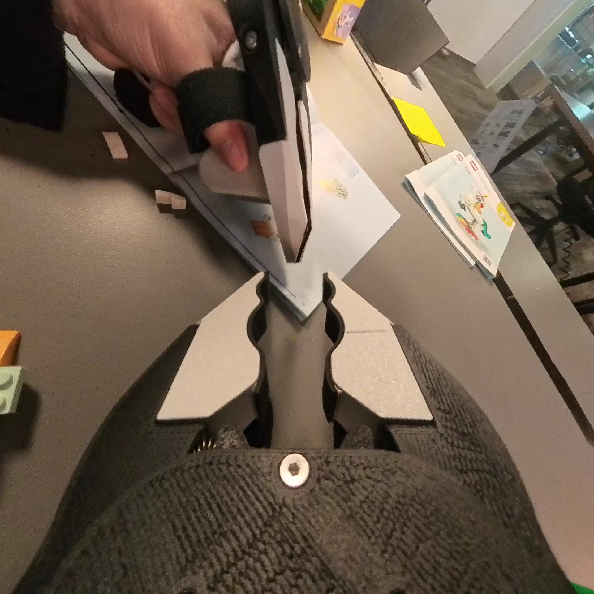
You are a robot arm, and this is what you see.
Between the spot at pixel 483,404 and the spot at pixel 292,374, the one that comes first in depth is the spot at pixel 292,374.
The distance between the lens and the spot at pixel 407,394 is 6.9 centimeters.
The distance between the camera and the spot at pixel 412,321 comes out to 21.0 centimeters.
The spot at pixel 7,511 sits 8.7 centimeters from the camera.
The spot at pixel 230,160 lies at roughly 12.6 centimeters from the camera.
The photo places the spot at pixel 329,178 at a depth of 22.9 centimeters.
distance from the spot at pixel 412,321 to the spot at pixel 230,160 is roughly 17.9 centimeters
